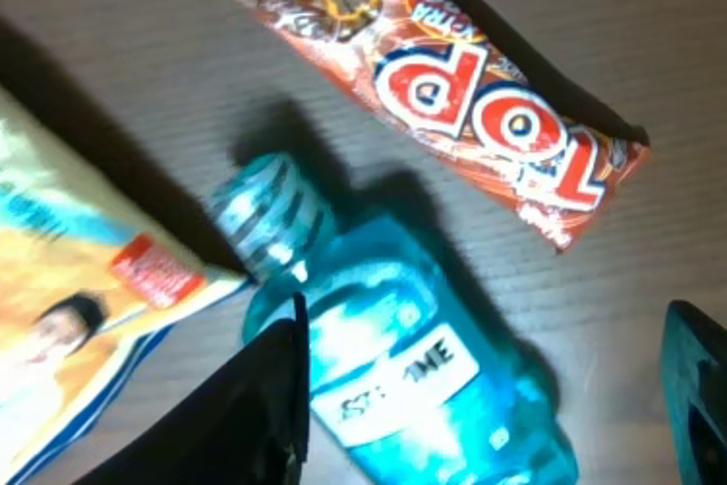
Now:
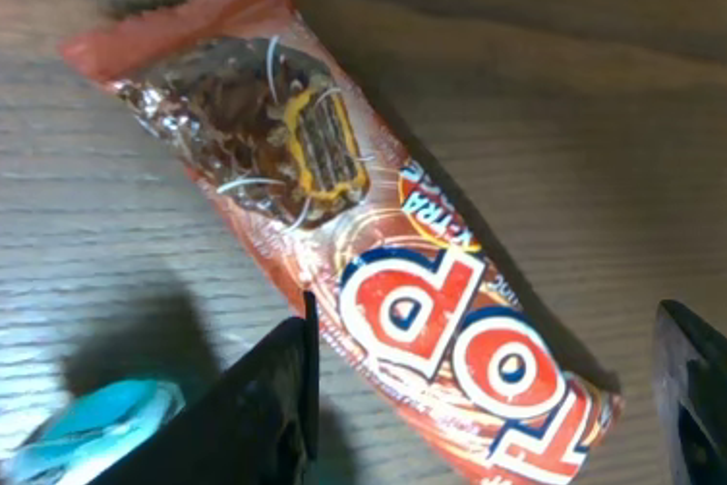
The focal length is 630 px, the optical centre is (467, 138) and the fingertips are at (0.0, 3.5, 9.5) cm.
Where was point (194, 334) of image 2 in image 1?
[301, 126]
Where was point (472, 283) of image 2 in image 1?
[479, 65]
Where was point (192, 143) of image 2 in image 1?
out of view
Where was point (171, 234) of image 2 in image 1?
[269, 63]
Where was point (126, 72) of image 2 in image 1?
out of view
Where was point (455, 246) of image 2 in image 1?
[460, 40]
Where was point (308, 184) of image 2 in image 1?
[334, 11]
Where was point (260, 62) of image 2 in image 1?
out of view
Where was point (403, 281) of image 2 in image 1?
[422, 71]
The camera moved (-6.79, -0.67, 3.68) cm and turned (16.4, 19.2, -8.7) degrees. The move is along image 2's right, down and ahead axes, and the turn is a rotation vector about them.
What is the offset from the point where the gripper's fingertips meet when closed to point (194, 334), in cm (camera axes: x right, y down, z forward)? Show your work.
Same point in image 1: (301, 126)
Lens distortion: small
Corrected for the turn = (301, 126) rotated by (-16.4, -19.2, 8.7) degrees = (21, 276)
Disparity in x = 21 - 194 = -173 px
Pixels from centre = 21 - 467 = -446 px
Depth = (focal length × move right - pixels from centre × move ahead) / disparity = (630 × (-6.79) - (-446) × 3.68) / (-173) = (-4277.7 - (-1641.28)) / (-173) = -2636.42 / (-173) = 15.2 cm
Right of the camera = (x - centre x) × depth / focal length = (194 - 467) × 15.2 / 630 = -6.6 cm
Down from the camera = (y - centre y) × depth / focal length = (334 - 138) × 15.2 / 630 = 4.7 cm
Offset = (right, down, depth) - fingertips = (-6.6, 4.7, 15.2) - (0.0, 3.5, 9.5) = (-6.6, 1.2, 5.7) cm
Would the fingertips close on that exact spot? no
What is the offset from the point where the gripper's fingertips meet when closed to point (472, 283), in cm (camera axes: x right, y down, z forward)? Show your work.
Same point in image 1: (479, 65)
Lens distortion: small
Corrected for the turn = (479, 65) rotated by (-16.4, -19.2, 8.7) degrees = (257, 234)
Disparity in x = 257 - 472 = -215 px
Pixels from centre = 257 - 467 = -210 px
Depth = (focal length × move right - pixels from centre × move ahead) / disparity = (630 × (-6.79) - (-210) × 3.68) / (-215) = (-4277.7 - (-772.8)) / (-215) = -3504.9 / (-215) = 16.3 cm
Right of the camera = (x - centre x) × depth / focal length = (472 - 467) × 16.3 / 630 = 0.1 cm
Down from the camera = (y - centre y) × depth / focal length = (283 - 138) × 16.3 / 630 = 3.8 cm
Offset = (right, down, depth) - fingertips = (0.1, 3.8, 16.3) - (0.0, 3.5, 9.5) = (0.1, 0.3, 6.8) cm
Would the fingertips close on that exact spot? no
